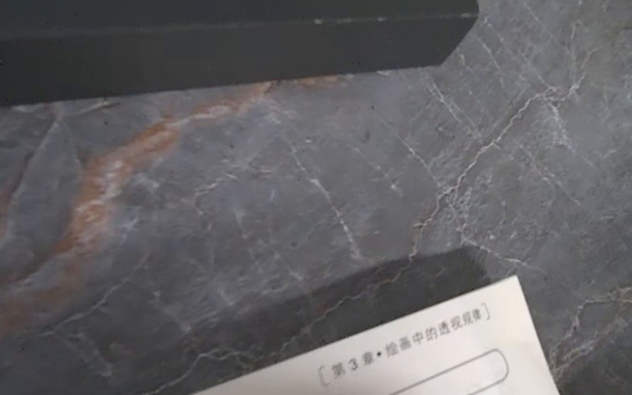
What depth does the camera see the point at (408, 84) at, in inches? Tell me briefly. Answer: About 6.1 inches from the camera.
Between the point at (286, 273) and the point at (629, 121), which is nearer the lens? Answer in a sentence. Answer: The point at (286, 273) is closest.
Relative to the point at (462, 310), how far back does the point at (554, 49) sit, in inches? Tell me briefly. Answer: Something like 1.8 inches.
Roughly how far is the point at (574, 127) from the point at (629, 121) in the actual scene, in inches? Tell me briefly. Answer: Just about 1.0 inches.
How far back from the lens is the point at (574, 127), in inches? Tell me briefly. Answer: 6.5 inches or so.
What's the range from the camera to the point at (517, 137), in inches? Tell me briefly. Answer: Somewhere near 6.3 inches.
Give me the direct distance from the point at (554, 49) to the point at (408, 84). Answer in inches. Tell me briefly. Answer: Somewhere around 2.3 inches.
